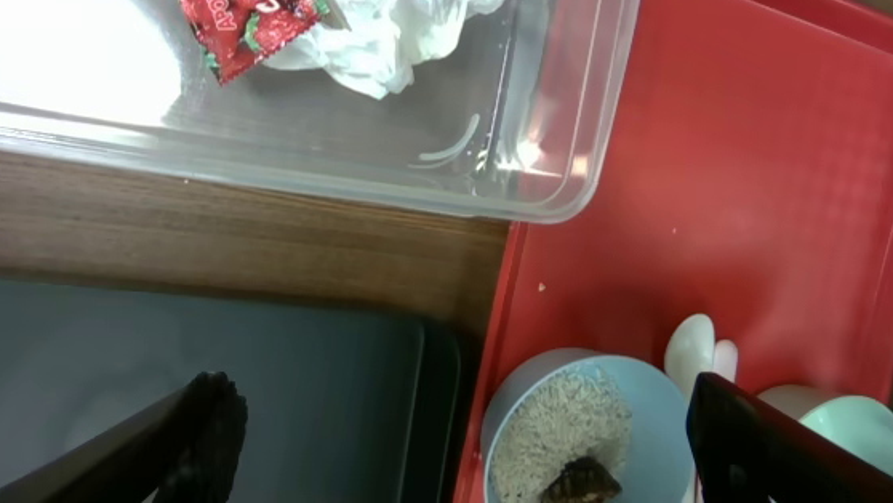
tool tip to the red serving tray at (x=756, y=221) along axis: 0.224m
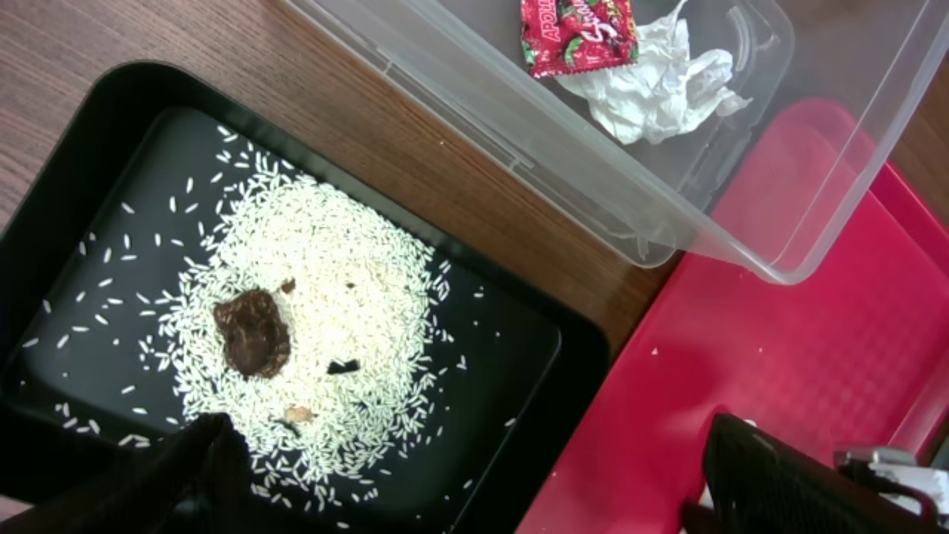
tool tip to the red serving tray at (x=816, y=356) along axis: 0.226m
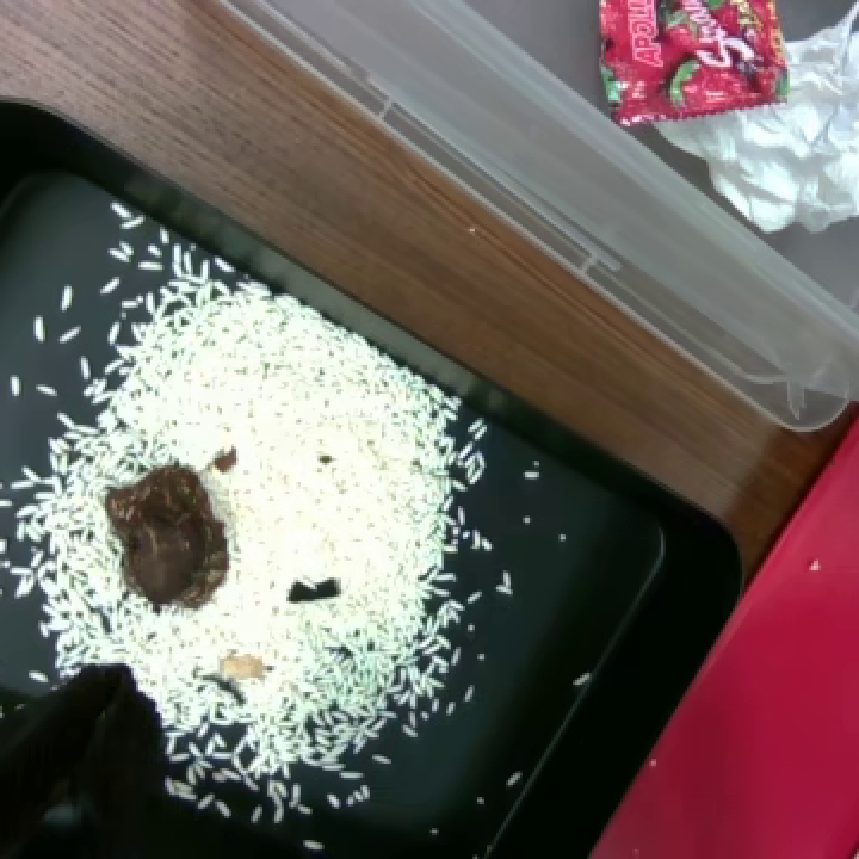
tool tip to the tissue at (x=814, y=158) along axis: 0.187m
